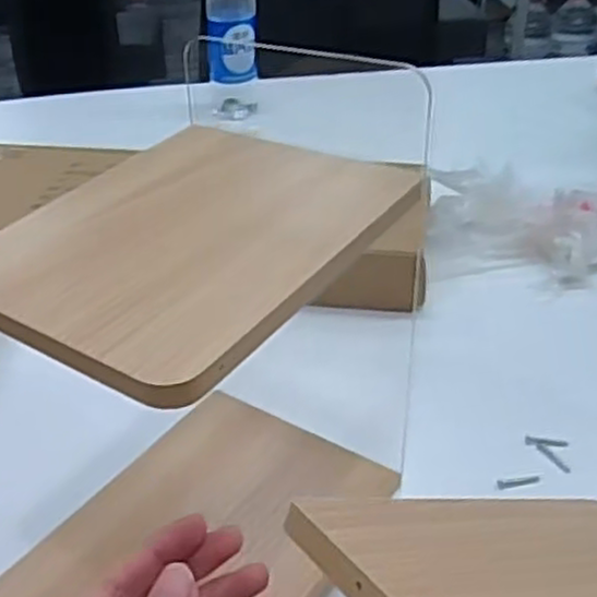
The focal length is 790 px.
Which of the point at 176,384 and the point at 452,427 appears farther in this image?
the point at 452,427

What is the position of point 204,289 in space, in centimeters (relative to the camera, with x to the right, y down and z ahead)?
(-4.1, -0.4, 34.1)

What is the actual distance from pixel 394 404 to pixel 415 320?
11.9cm

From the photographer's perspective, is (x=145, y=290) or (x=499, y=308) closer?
(x=145, y=290)

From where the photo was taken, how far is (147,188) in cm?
41.9

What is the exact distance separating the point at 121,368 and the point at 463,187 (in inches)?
24.94

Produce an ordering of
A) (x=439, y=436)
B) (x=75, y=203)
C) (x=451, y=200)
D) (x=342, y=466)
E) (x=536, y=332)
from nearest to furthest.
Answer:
(x=75, y=203) < (x=342, y=466) < (x=439, y=436) < (x=536, y=332) < (x=451, y=200)

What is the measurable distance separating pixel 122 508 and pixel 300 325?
0.776ft

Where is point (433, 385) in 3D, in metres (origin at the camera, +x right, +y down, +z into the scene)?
(0.109, 0.072, 0.684)

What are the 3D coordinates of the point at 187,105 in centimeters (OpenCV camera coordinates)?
(-17.0, -29.4, 118.4)

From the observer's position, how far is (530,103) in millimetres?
1272

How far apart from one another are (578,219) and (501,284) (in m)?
0.098

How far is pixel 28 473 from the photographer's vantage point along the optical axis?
583 mm

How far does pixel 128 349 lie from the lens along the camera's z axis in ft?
0.993

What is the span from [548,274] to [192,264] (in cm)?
52.7

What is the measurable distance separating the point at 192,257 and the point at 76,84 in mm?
2567

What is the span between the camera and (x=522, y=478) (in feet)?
1.916

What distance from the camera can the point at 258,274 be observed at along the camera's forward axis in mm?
347

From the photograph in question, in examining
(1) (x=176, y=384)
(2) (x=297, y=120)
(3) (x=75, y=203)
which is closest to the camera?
(1) (x=176, y=384)

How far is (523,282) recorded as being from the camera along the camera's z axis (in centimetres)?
79.6

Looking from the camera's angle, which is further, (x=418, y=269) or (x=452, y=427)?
(x=418, y=269)

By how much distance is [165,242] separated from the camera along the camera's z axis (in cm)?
37.7

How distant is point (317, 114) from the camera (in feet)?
3.943
